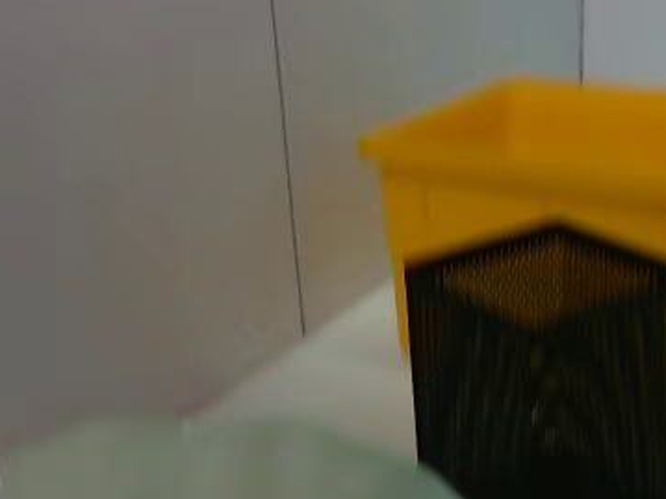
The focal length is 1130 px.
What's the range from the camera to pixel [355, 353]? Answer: 577 mm
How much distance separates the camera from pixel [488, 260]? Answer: 414 mm
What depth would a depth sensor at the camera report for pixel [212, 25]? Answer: 502 mm
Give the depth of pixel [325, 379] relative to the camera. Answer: 553 mm
